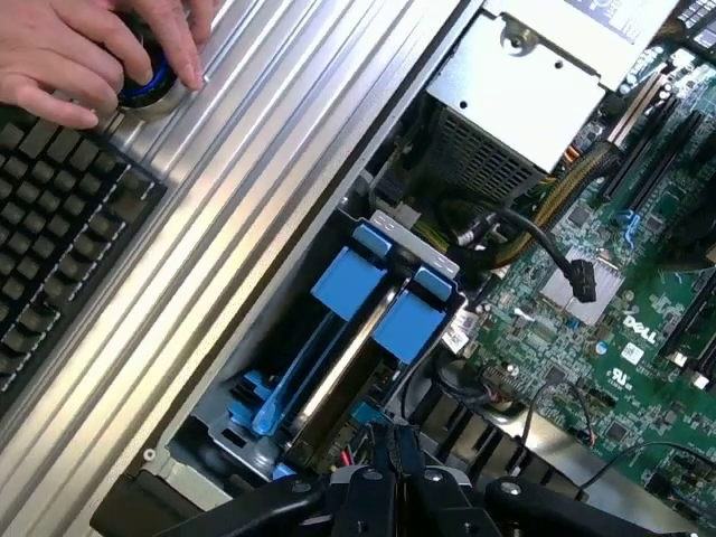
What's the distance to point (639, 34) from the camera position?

About 18.1 centimeters.

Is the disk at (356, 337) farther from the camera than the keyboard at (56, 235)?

No.

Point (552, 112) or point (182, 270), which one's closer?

Point (552, 112).

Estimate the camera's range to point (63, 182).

About 32.8 centimeters.

